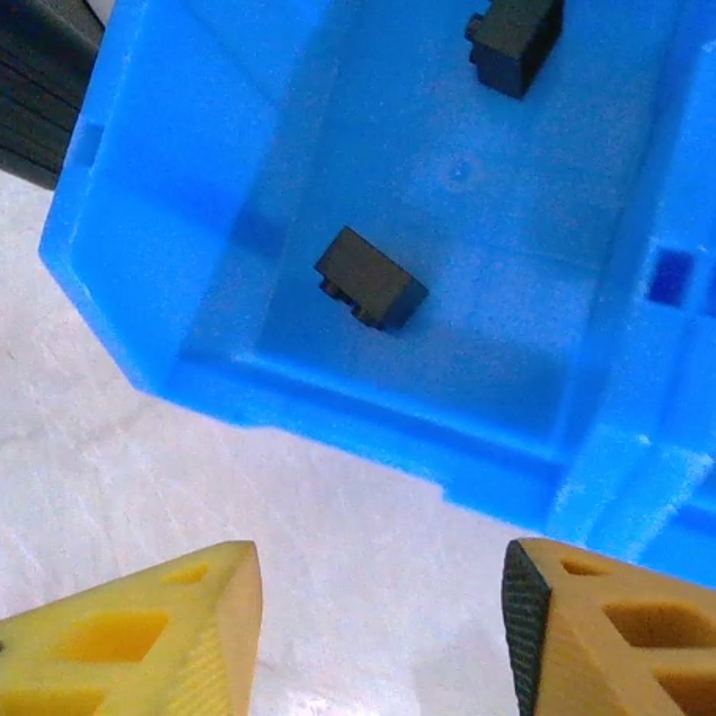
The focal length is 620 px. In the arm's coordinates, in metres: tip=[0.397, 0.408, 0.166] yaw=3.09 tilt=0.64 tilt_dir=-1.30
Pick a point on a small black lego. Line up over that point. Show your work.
Small black lego: pixel (514, 40)
Where the gripper would land: (455, 505)
Offset right in the picture ≈ 0.024 m
Offset up in the picture ≈ 0.154 m
Picture right, in the arm's axes = (cos(yaw), sin(yaw)) = (cos(3.09), sin(3.09)) = (-0.999, 0.052)
Picture up, in the arm's axes = (-sin(yaw), cos(yaw)) = (-0.052, -0.999)
Move = offset right * picture right + offset up * picture up = 0.024 * (-0.999, 0.052) + 0.154 * (-0.052, -0.999) = (-0.032, -0.153) m
Goal = tip + move = (0.397, 0.408) + (-0.032, -0.153) = (0.365, 0.255) m
Distance to move = sqrt((-0.032)^2 + (-0.153)^2) = 0.156 m
Lined up before the move (within 0.02 m)? 0.156 >= 0.02, so no
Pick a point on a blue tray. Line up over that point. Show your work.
Blue tray: pixel (588, 225)
Where the gripper would land: (455, 505)
Offset right in the picture ≈ 0.047 m
Offset up in the picture ≈ 0.097 m
Picture right, in the arm's axes = (cos(yaw), sin(yaw)) = (cos(3.09), sin(3.09)) = (-0.999, 0.052)
Picture up, in the arm's axes = (-sin(yaw), cos(yaw)) = (-0.052, -0.999)
Move = offset right * picture right + offset up * picture up = 0.047 * (-0.999, 0.052) + 0.097 * (-0.052, -0.999) = (-0.052, -0.094) m
Goal = tip + move = (0.397, 0.408) + (-0.052, -0.094) = (0.345, 0.314) m
Distance to move = sqrt((-0.052)^2 + (-0.094)^2) = 0.107 m
Lined up before the move (within 0.02 m)? 0.107 >= 0.02, so no
